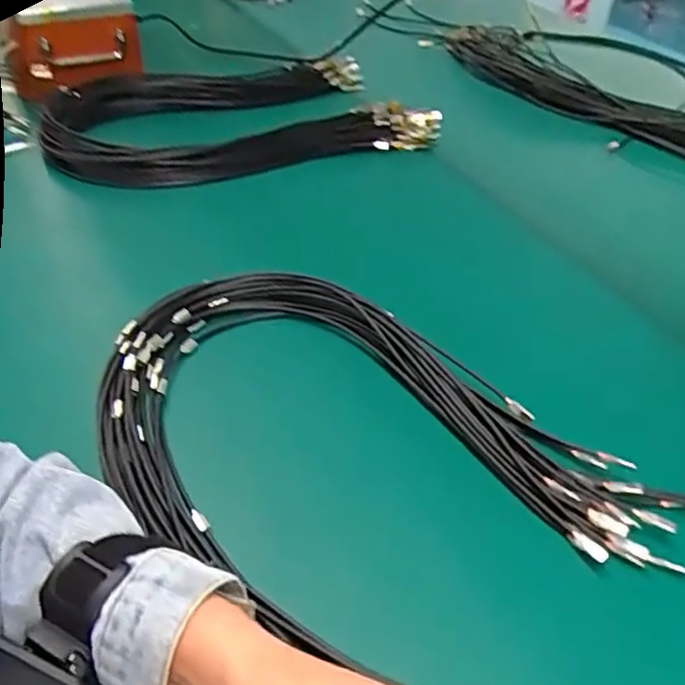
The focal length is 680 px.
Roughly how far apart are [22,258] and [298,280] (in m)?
0.428

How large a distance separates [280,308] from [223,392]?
8.9 cm

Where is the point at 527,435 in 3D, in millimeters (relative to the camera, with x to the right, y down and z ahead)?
(137, 69, 501)

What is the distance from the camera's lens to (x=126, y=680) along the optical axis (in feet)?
0.982

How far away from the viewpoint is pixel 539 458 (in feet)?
1.562

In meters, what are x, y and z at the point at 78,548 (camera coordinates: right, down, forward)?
(-0.130, 0.101, 0.332)

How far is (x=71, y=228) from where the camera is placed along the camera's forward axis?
81.8 centimetres

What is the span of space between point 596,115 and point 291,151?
0.462m

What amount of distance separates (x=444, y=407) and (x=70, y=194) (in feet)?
1.803

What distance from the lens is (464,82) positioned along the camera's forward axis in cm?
113.2

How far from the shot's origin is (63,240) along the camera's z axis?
822mm

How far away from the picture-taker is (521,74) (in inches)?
43.63

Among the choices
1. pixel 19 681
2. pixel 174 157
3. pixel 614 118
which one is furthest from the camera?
pixel 614 118

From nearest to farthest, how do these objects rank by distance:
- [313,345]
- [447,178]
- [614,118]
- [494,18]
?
[313,345], [447,178], [614,118], [494,18]

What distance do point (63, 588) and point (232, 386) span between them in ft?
0.909

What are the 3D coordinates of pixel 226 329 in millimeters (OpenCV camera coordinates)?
(-101, -11, 593)

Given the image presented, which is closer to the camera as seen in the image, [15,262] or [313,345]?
[313,345]

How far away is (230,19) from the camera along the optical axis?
130.4cm

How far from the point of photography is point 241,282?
0.604 meters

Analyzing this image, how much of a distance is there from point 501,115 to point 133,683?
1012 millimetres

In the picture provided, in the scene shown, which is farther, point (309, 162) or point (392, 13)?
point (392, 13)

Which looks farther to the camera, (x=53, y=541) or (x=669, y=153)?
(x=669, y=153)

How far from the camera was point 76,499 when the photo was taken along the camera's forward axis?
0.359 m
